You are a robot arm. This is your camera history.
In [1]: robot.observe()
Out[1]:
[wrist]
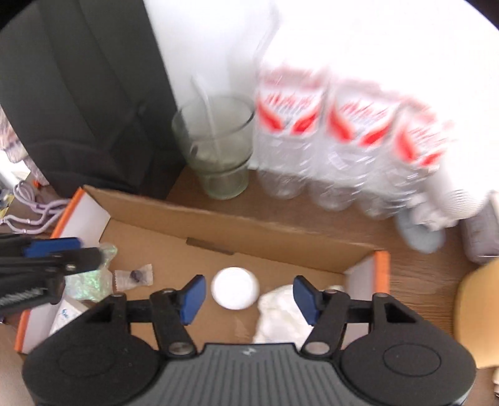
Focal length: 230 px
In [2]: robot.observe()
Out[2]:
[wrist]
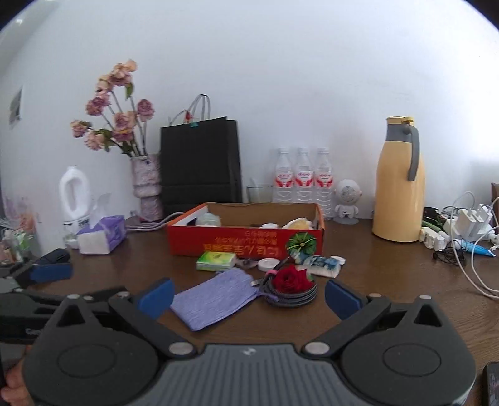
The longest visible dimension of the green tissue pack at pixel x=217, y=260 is 73 mm.
